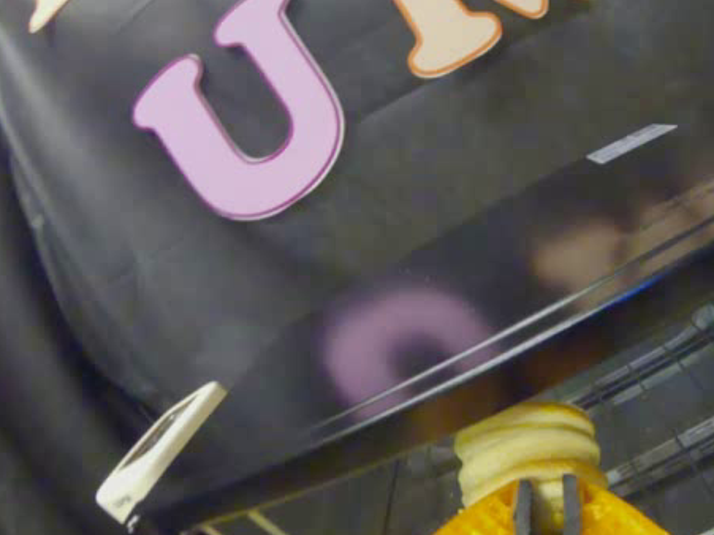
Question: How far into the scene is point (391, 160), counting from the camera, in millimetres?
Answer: 593 mm

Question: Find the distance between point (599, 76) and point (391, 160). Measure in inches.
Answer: 10.3 in

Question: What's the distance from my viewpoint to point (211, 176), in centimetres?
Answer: 66.4 cm

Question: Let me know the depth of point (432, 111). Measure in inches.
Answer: 22.1 in

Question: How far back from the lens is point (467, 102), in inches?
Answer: 21.6 in

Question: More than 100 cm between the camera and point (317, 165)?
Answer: Nope

